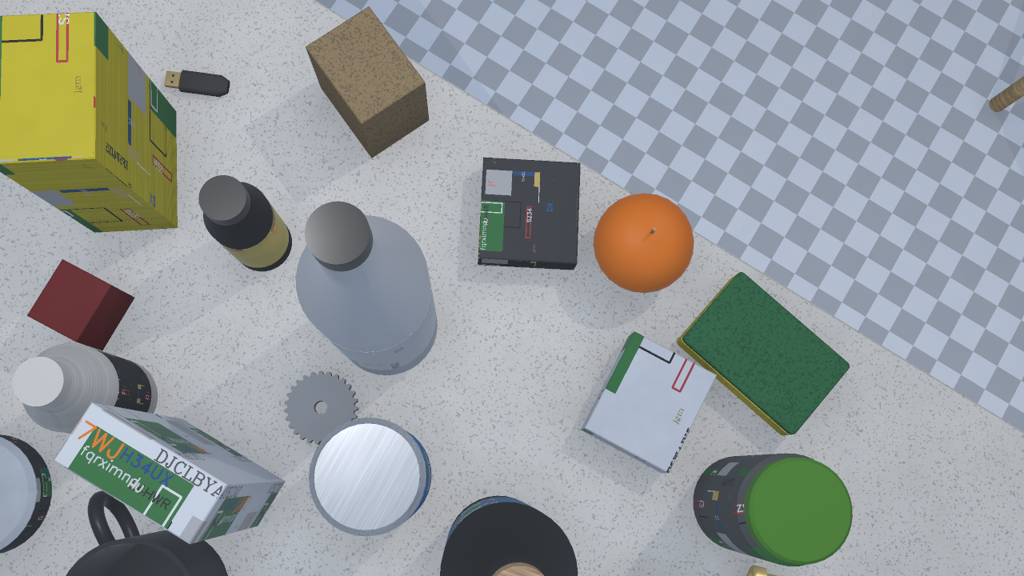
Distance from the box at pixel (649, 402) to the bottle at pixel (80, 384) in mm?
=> 384mm
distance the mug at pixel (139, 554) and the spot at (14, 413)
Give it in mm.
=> 141mm
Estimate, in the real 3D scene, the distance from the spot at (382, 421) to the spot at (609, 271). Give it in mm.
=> 204mm
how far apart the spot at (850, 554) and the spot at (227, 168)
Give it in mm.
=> 554mm
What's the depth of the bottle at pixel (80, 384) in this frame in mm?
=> 625mm
